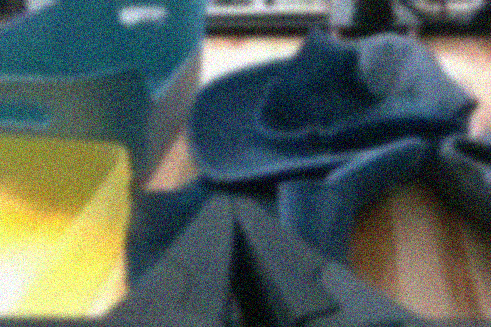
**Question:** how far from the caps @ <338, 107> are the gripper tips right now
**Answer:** Distance is 36.5 cm.

